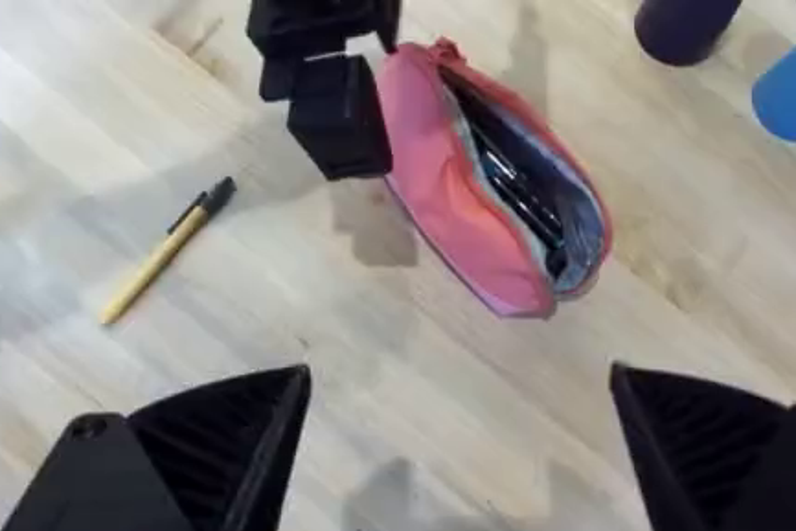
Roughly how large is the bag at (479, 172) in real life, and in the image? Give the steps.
True size: about 22.2 cm
Edges: (389, 57), (574, 295)
Size in the image = sqrt((574 - 389)^2 + (295 - 57)^2) = 301 px
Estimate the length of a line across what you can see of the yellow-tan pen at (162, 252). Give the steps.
True size: about 14.4 cm
Edges: (101, 319), (231, 179)
Size in the image = sqrt((231 - 101)^2 + (319 - 179)^2) = 191 px
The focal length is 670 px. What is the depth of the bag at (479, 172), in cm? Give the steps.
Depth = focal length * true size / size in the image = 670 * 22.2 / 301 = 49.4 cm
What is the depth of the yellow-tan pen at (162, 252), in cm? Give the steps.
Depth = focal length * true size / size in the image = 670 * 14.4 / 191 = 50.5 cm
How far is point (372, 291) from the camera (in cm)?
52.7
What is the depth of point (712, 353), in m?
0.541
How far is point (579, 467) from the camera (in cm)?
51.3
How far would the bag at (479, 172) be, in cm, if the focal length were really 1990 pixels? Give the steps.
Depth = focal length * true size / size in the image = 1990 * 22.2 / 301 = 146.8 cm
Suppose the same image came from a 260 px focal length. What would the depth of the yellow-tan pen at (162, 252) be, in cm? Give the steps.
Depth = focal length * true size / size in the image = 260 * 14.4 / 191 = 19.6 cm
